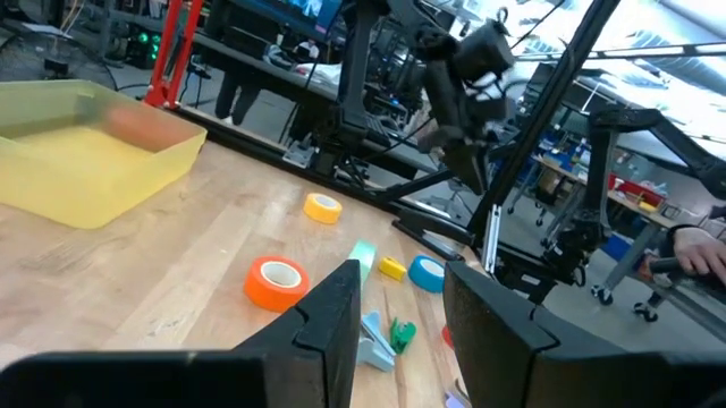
> what's the side-to-side gap from the fingers to the orange tape at (284, 290)
I need it in inches. Count right as positive.
-3.6
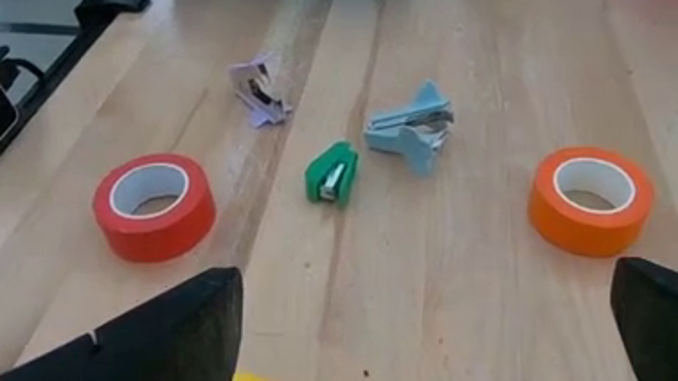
> what's the side-to-side gap from the fingers to the orange tape at (590, 232)
I need it in inches. Count right as positive.
4.0
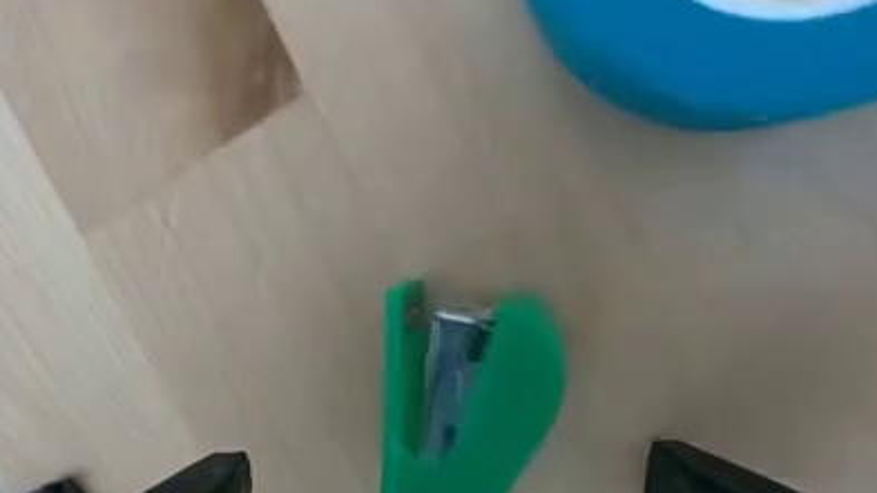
> what's the side-to-side gap from the fingers to the blue tape roll at (719, 61)
I need it in inches. Positive means right.
1.0
